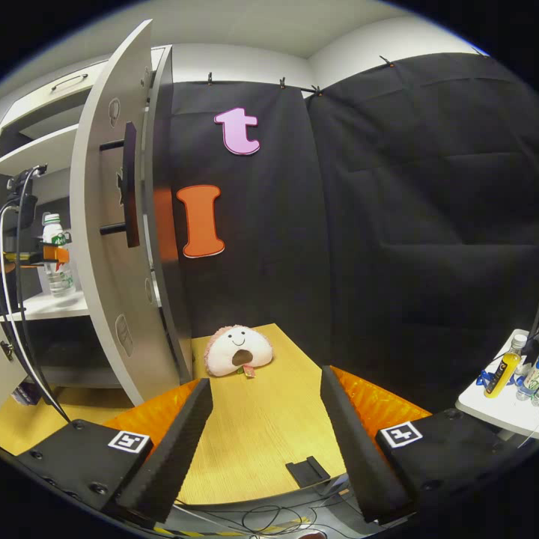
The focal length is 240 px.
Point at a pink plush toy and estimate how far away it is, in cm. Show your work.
Position in the image: (239, 346)
Opposite edges: (205, 350), (273, 351)
Apparent size = sqrt((273 - 205)^2 + (351 - 350)^2) = 68 px
Real size ≈ 21.5 cm
Distance = focal length * real size / apparent size = 240 * 21.5 / 68 = 75.9 cm
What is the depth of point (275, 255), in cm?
104.6
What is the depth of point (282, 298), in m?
1.092
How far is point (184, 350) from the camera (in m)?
0.517
